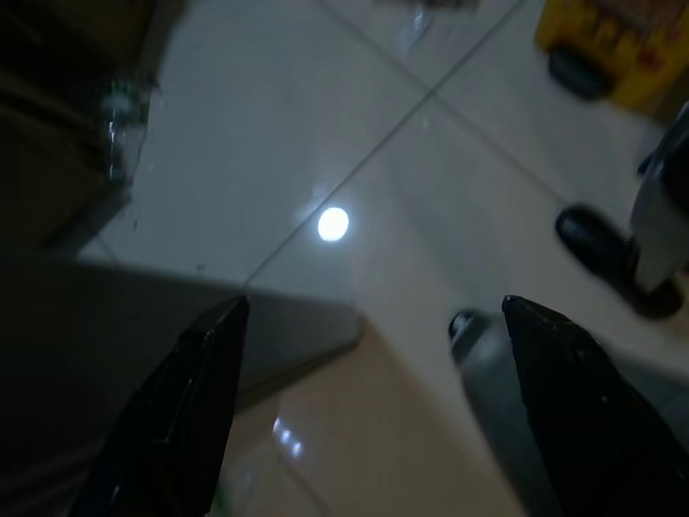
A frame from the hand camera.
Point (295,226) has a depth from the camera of 74.0 cm.
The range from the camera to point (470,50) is 72.1 cm.
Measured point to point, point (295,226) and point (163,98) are 38.4 cm apart.
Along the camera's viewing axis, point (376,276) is 70.0 cm out.
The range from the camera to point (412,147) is 71.9 cm.
